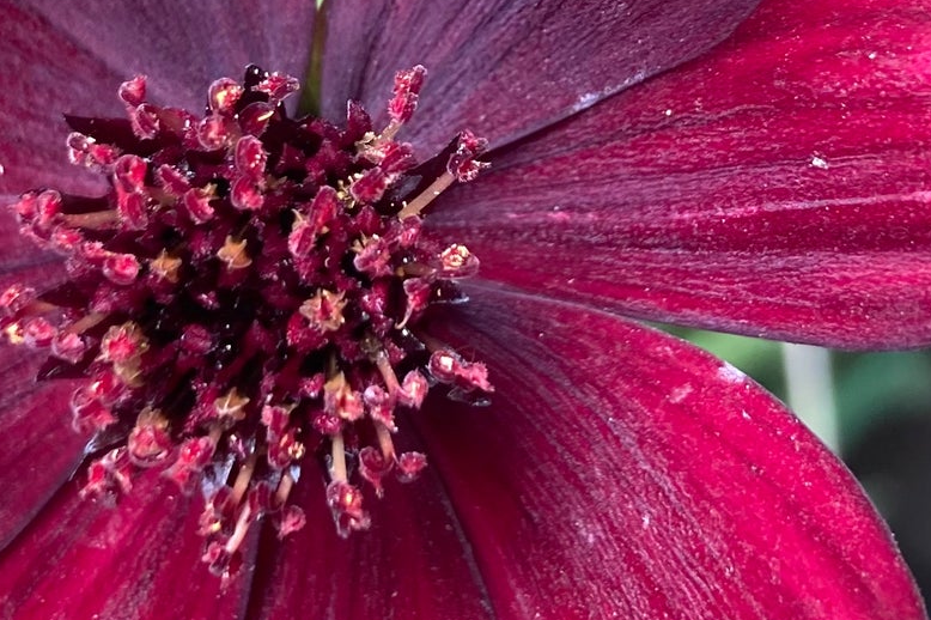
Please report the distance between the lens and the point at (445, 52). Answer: 72 millimetres
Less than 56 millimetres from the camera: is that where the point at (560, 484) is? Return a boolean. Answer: false
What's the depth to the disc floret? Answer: 78 millimetres
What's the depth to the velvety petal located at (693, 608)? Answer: 71 millimetres
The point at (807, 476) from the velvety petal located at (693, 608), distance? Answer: 5 millimetres
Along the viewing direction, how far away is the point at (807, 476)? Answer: 69 millimetres
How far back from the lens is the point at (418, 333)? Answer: 76 millimetres
